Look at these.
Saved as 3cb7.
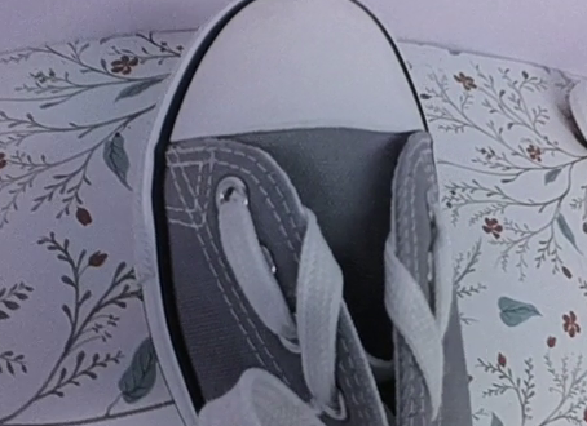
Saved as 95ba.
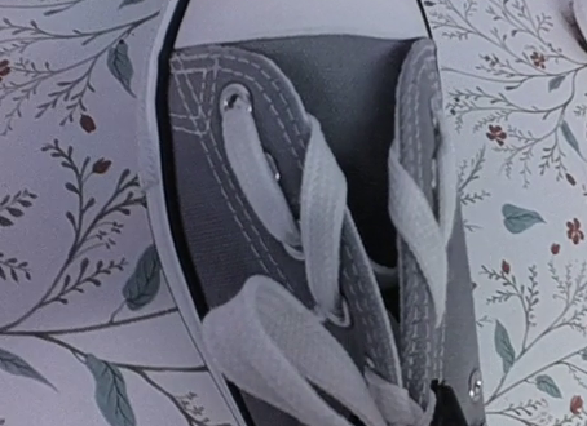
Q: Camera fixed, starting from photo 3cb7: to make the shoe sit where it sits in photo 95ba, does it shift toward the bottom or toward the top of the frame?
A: toward the top
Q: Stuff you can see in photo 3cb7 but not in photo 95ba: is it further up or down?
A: up
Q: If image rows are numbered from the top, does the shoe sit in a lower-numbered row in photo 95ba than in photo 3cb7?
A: yes
